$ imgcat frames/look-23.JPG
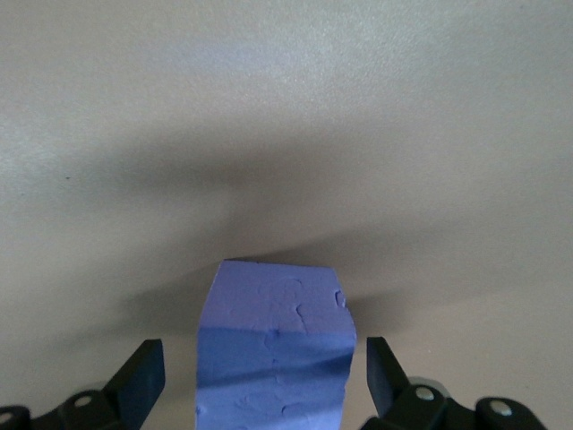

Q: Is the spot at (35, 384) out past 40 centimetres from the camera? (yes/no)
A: no
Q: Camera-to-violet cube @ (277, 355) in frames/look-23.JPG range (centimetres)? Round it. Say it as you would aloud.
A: thirteen centimetres
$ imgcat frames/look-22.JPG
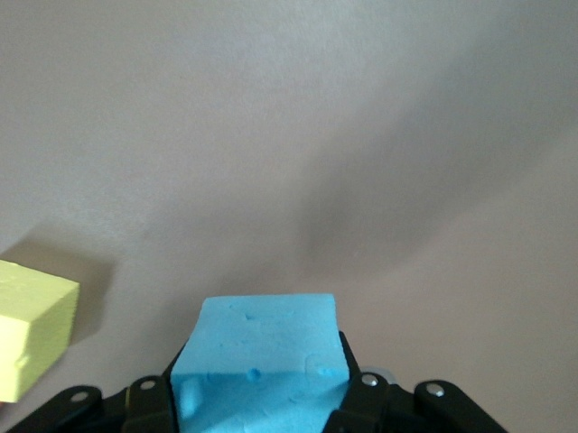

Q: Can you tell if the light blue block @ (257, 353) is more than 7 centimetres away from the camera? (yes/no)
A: yes
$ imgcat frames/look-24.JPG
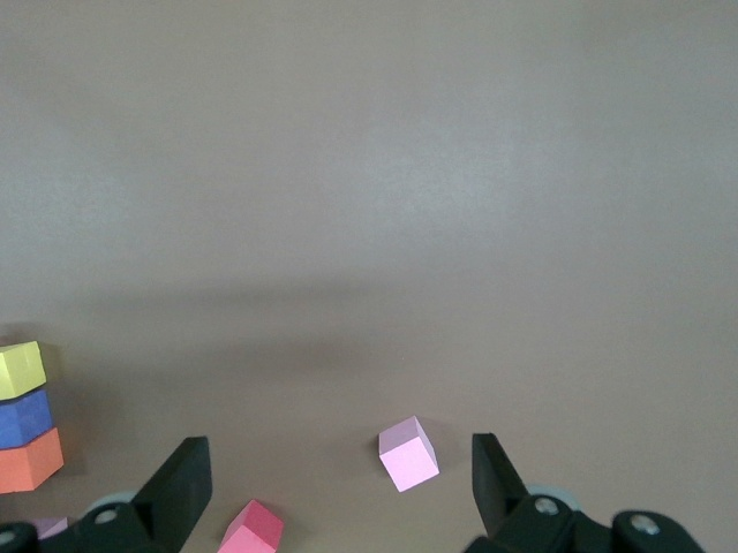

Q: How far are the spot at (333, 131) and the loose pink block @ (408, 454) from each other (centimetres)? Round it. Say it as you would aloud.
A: forty-four centimetres
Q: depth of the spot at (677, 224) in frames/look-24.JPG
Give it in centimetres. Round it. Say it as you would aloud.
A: sixty-one centimetres
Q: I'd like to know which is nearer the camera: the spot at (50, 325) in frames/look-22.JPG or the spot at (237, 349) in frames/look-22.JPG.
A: the spot at (237, 349) in frames/look-22.JPG
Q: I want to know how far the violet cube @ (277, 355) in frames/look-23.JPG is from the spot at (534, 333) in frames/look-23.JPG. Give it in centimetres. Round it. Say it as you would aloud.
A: sixteen centimetres
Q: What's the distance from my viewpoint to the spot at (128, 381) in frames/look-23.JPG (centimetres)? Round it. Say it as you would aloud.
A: twelve centimetres
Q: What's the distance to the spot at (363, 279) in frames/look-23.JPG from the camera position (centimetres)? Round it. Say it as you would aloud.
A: eighteen centimetres
